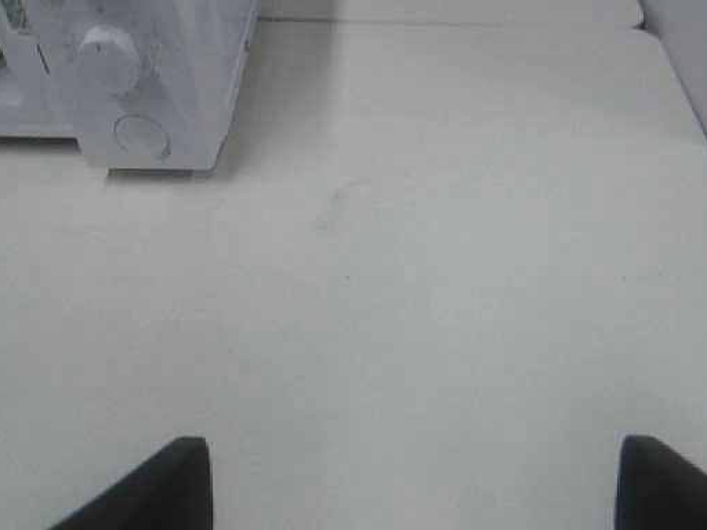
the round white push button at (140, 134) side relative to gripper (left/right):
left
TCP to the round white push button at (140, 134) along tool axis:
40.0 centimeters
